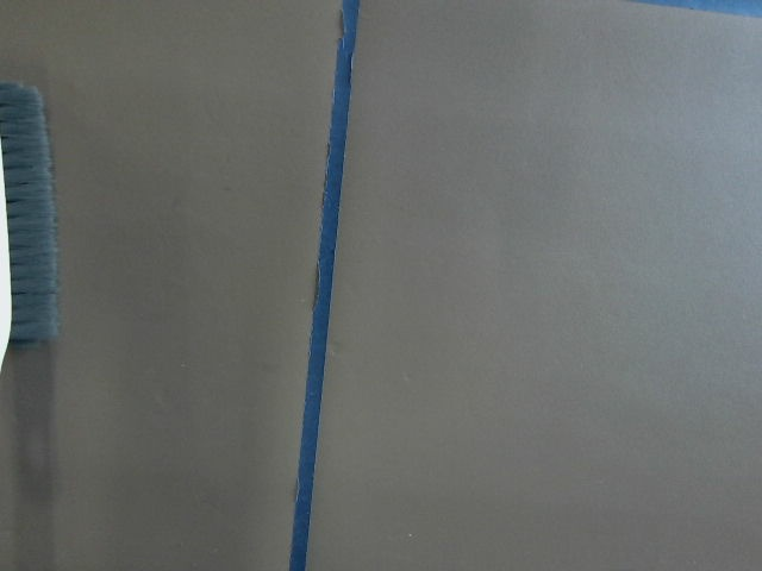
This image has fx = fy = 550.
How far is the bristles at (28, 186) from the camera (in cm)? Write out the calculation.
True span ≈ 14.9 cm
Edges: (23, 85), (37, 341)
Apparent span = sqrt((37 - 23)^2 + (341 - 85)^2) = 256 px
Distance from the camera = focal length * true span / apparent span = 550 * 14.9 / 256 = 32.0 cm
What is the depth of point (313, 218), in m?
0.327
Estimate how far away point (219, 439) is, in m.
0.337
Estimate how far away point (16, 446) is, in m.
0.334
